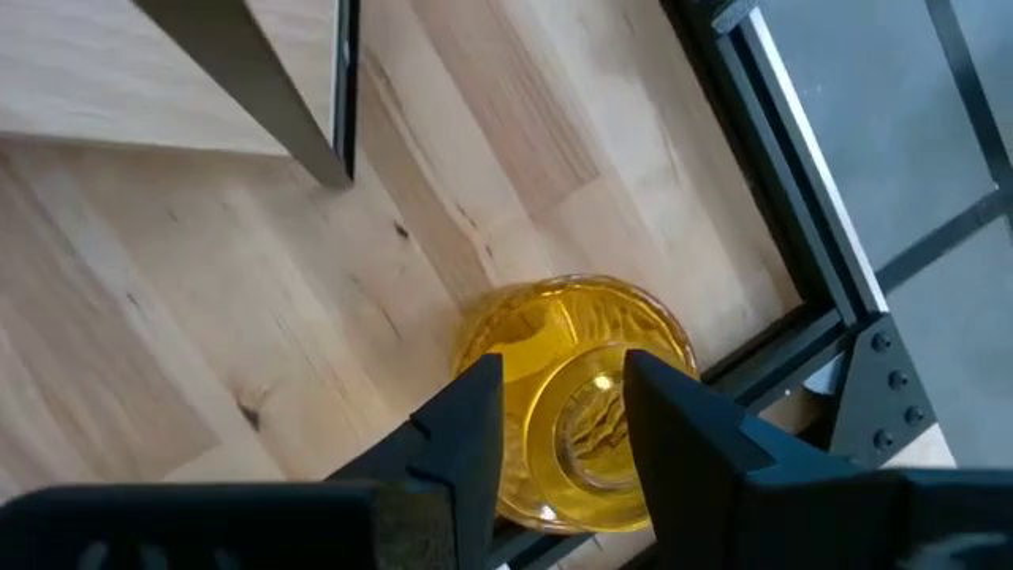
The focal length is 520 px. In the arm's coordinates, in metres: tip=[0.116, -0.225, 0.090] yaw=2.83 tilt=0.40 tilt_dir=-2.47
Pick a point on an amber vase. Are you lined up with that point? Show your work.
Amber vase: pixel (573, 415)
Going straight down, the gripper lands at: (535, 356)
Offset right in the image ≈ 0.008 m
Offset up in the image ≈ -0.015 m
Image right, in the arm's axes = (cos(yaw), sin(yaw)) = (cos(2.83), sin(2.83)) = (-0.952, 0.307)
Image up, in the arm's axes = (-sin(yaw), cos(yaw)) = (-0.307, -0.952)
Move = offset right × image right + offset up × image up = 0.008 × (-0.952, 0.307) + (-0.015) × (-0.307, -0.952) = (-0.003, 0.017) m
Goal = tip + move = (0.116, -0.225) + (-0.003, 0.017) = (0.113, -0.208) m
Distance to move = √((-0.003)² + 0.017²) = 0.017 m
Lined up (within 0.02 m)? 0.017 < 0.02, so yes
